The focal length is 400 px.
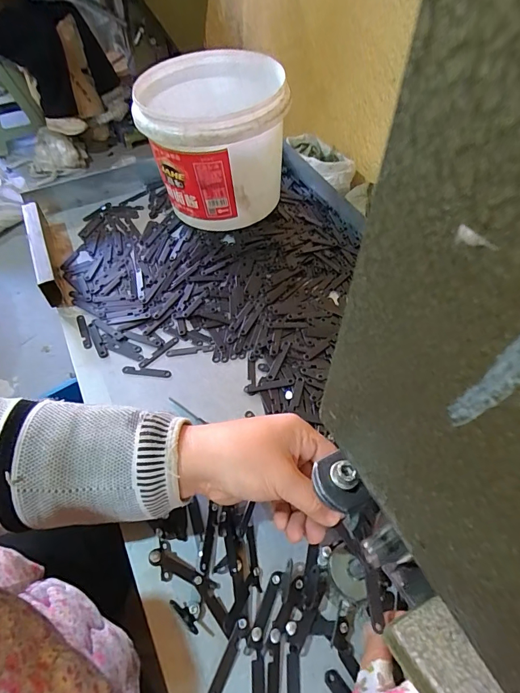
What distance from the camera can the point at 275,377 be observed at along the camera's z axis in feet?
1.356

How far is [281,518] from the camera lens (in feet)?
0.954

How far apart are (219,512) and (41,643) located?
0.142 m

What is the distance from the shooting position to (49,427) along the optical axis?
10.92 inches

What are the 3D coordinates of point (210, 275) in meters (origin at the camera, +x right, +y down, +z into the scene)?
(-0.062, -0.090, 0.507)

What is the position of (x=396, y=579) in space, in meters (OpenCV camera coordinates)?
(0.067, 0.115, 0.198)

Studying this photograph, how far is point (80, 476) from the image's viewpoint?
10.52 inches

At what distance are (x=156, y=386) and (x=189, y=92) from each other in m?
0.415

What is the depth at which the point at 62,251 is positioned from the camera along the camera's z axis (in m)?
0.538

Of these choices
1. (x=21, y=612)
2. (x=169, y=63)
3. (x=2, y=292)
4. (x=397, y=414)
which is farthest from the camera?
(x=2, y=292)

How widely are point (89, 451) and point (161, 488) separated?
0.179ft

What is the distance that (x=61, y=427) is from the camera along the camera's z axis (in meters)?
0.278

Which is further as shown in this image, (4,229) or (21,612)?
(4,229)

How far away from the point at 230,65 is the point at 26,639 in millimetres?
628

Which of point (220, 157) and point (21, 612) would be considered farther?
point (220, 157)

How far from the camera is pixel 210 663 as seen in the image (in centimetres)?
27.9

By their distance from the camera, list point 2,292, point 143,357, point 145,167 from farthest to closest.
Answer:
point 2,292, point 145,167, point 143,357

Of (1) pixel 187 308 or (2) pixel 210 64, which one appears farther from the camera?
(2) pixel 210 64

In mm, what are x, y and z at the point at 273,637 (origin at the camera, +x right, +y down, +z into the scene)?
(9, 205, 282)

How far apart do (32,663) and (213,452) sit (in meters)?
0.166

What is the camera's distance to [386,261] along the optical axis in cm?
7.1

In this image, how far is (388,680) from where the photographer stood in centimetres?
23.8

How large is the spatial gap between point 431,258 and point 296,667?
321mm
